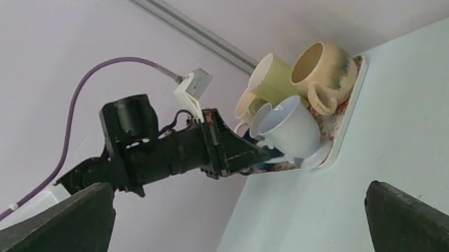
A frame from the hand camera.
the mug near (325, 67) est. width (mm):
109
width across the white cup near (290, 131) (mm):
75
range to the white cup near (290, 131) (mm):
681
